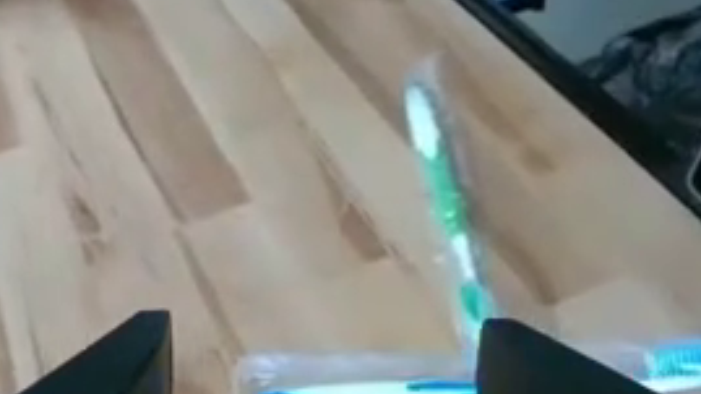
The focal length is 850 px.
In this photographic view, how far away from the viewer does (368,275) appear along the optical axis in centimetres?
39.6

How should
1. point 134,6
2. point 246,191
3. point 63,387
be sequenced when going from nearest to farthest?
1. point 63,387
2. point 246,191
3. point 134,6

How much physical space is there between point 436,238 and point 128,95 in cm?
20.9

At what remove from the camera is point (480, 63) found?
1.673ft

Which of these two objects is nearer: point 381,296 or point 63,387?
point 63,387

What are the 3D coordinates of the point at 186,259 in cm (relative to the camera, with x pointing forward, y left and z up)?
(40.3, 8.0, -3.0)

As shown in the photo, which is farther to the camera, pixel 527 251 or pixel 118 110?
pixel 118 110

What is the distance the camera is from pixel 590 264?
399mm

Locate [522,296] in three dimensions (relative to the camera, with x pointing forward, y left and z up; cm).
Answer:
(38.7, -7.6, -4.4)

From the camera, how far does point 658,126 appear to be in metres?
0.463

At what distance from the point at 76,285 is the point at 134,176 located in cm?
7.7

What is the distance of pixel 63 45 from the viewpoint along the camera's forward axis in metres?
0.534

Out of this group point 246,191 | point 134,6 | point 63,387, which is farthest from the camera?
point 134,6

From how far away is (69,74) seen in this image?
51.3 cm

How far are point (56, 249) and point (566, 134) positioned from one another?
27.3 centimetres

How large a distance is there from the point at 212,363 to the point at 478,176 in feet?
0.558

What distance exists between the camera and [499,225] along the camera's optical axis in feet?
1.370

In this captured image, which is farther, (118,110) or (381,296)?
(118,110)

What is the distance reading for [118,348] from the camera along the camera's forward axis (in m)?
0.092

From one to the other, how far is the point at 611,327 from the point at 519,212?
75 millimetres

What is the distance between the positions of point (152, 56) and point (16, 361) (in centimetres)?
23.2

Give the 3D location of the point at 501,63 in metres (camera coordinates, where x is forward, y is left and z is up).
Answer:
(0.509, -0.087, 0.078)

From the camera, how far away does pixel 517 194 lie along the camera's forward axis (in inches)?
17.01
